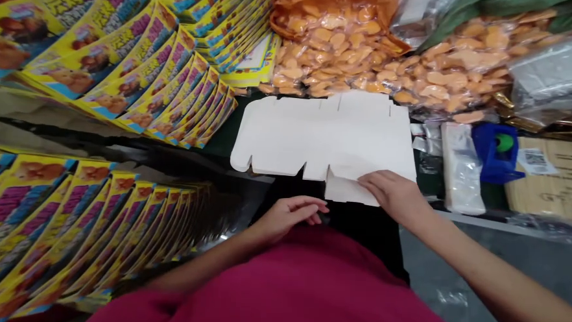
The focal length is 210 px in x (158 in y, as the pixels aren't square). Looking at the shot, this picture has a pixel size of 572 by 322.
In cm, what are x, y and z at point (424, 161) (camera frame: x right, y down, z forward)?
(34.2, -0.1, 51.2)

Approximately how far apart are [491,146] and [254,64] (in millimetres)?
707

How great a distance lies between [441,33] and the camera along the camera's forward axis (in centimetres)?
49.0

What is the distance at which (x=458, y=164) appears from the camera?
46.6cm

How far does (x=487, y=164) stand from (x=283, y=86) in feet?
1.870

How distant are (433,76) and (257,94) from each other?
0.524m

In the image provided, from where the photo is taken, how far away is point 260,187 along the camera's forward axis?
126.5 centimetres

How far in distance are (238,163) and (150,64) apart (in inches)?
13.73

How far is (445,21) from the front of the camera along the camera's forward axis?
1.487 ft

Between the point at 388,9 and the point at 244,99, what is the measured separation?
52.5 cm

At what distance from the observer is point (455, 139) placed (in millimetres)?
506

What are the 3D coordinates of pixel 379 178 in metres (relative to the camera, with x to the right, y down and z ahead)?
(0.140, 0.033, 0.320)

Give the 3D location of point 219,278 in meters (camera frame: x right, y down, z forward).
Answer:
(-0.079, 0.178, 0.280)

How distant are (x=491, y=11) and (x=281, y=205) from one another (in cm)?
82.2

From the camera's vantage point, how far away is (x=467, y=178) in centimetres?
45.9

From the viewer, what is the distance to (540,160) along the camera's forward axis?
0.477 m

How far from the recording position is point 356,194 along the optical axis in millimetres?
466

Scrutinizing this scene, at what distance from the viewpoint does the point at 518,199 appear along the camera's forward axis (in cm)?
45.9
